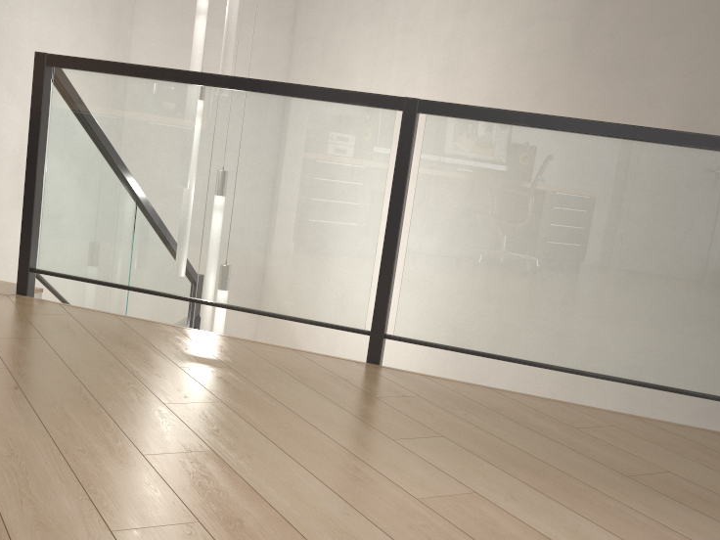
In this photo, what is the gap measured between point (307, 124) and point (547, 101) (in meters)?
1.52

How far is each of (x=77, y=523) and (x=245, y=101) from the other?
2.05 meters

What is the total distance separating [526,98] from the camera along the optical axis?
14.5ft

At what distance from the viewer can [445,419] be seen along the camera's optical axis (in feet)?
8.87

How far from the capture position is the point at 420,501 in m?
2.01

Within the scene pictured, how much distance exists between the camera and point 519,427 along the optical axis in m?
2.72

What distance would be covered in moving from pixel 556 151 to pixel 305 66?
12.1 ft

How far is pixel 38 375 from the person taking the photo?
101 inches

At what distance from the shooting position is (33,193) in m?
3.57

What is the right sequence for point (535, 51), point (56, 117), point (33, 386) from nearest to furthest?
point (33, 386)
point (56, 117)
point (535, 51)

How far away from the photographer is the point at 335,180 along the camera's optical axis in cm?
329

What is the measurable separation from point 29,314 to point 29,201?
0.54m

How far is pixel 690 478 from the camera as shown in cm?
246

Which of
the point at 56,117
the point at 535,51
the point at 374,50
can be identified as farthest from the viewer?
the point at 374,50

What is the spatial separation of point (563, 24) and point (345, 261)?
180cm

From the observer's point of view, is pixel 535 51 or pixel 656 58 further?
pixel 535 51

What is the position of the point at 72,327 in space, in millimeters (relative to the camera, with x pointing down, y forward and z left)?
(213, 3203, 1067)

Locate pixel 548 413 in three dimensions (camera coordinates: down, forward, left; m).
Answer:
(0.49, 2.95, -0.64)

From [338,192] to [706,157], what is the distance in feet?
4.27

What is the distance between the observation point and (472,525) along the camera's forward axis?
6.27ft

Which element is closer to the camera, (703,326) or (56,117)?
(703,326)

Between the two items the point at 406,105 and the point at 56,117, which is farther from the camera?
the point at 56,117

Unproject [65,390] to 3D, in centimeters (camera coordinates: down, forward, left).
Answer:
(34, 244, 84)
